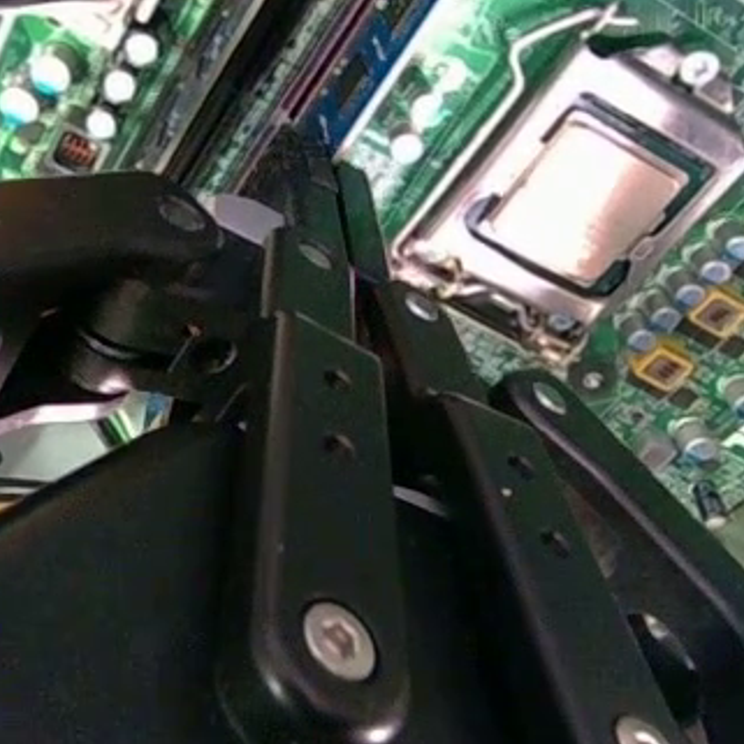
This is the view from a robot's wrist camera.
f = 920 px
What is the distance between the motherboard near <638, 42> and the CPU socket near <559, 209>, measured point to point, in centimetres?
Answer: approximately 3.6 centimetres
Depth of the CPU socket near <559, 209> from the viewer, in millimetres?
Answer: approximately 190 millimetres
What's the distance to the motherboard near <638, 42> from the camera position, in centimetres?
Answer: approximately 17.4 centimetres
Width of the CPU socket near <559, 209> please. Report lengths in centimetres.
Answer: approximately 6.5 centimetres
